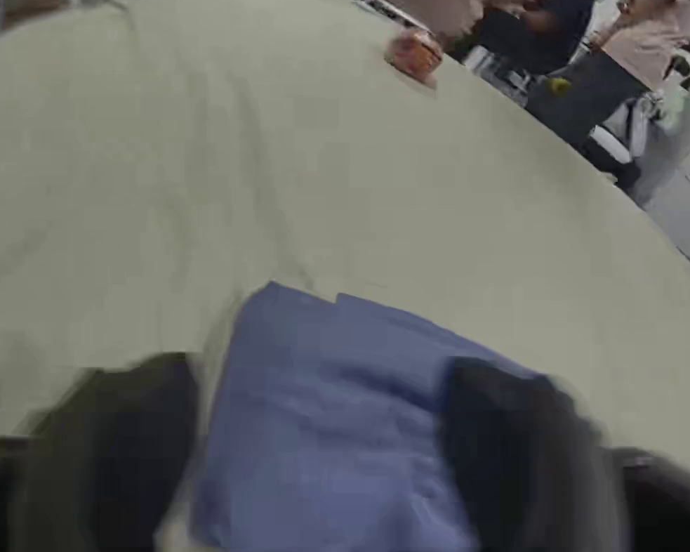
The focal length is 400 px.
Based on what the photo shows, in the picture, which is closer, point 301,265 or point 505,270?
point 301,265

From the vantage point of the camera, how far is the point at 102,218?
237 mm

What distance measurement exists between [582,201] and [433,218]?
498 mm

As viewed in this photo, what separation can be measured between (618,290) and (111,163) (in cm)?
71.4

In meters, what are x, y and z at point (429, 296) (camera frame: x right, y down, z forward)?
(0.075, 0.019, 0.353)

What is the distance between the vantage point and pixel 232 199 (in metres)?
0.305

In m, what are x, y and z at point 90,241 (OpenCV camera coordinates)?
(-0.165, -0.016, 0.226)

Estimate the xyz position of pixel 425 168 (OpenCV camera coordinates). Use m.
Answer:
(0.100, -0.129, 0.474)

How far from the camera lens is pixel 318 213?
0.342m

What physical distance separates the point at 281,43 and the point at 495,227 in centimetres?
38.8

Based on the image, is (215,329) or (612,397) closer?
(215,329)

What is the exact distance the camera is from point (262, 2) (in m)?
0.557

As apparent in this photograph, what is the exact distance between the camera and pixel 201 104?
1.138 ft

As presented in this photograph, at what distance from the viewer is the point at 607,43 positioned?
105.1cm

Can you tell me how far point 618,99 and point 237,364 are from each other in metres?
1.556

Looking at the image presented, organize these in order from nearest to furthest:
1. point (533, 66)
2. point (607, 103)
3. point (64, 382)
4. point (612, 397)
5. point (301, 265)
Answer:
1. point (64, 382)
2. point (301, 265)
3. point (612, 397)
4. point (607, 103)
5. point (533, 66)

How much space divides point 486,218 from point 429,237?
124 mm

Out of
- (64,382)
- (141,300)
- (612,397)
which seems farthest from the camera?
(612,397)

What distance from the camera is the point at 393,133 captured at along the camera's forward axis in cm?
48.8

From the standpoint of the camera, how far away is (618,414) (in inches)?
15.40

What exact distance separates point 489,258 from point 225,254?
0.956ft

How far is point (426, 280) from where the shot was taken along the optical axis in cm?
36.2

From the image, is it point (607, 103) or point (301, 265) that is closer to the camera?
point (301, 265)
